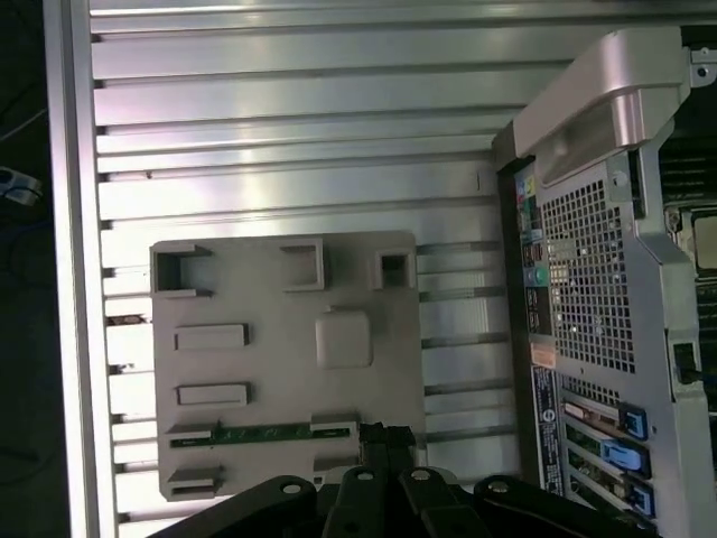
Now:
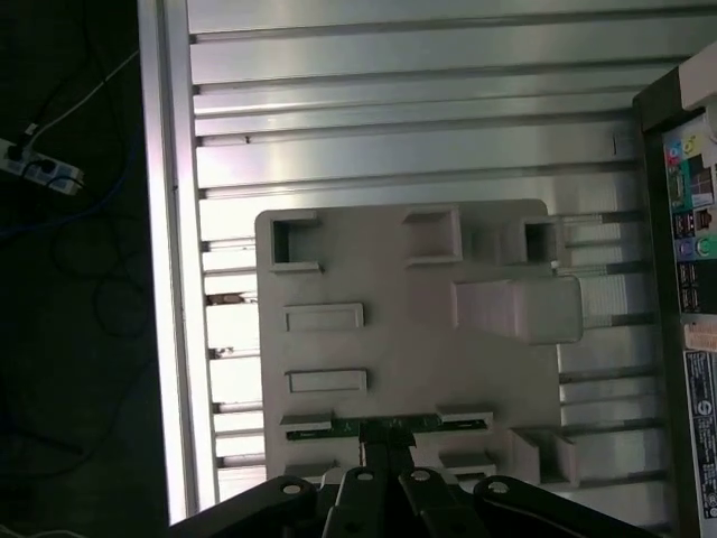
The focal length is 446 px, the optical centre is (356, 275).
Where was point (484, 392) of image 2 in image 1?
[356, 404]
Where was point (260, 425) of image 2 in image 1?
[154, 434]
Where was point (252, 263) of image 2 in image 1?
[148, 289]
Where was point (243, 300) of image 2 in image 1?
[144, 321]
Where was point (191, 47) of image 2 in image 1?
[94, 92]
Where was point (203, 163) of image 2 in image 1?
[105, 197]
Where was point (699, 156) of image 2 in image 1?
[534, 196]
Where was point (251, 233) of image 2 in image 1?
[149, 261]
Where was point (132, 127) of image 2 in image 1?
hidden
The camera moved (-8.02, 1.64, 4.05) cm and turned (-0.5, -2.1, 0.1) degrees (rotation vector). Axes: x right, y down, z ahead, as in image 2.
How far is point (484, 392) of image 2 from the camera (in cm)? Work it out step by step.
Match in image 1: (356, 404)
Lens distortion: small
Corrected for the turn = (356, 404) rotated by (0.5, 2.1, -0.1) degrees = (373, 400)
Shift in x = 373 - 484 = -111 px
Pixels from centre = 373 - 356 = 17 px
Depth = (focal length * move right - pixels from centre * move ahead) / shift = (446 * (-8.02) - 17 * 4.05) / (-111) = (-3576.92 - 68.85) / (-111) = -3645.77 / (-111) = 32.8 cm
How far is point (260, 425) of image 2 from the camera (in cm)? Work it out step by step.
Match in image 1: (154, 434)
Lens distortion: small
Corrected for the turn = (154, 434) rotated by (0.5, 2.1, -0.1) degrees = (174, 428)
Shift in x = 174 - 260 = -86 px
Pixels from centre = 174 - 356 = -182 px
Depth = (focal length * move right - pixels from centre * move ahead) / shift = (446 * (-8.02) - (-182) * 4.05) / (-86) = (-3576.92 - (-737.1)) / (-86) = -2839.82 / (-86) = 33.0 cm
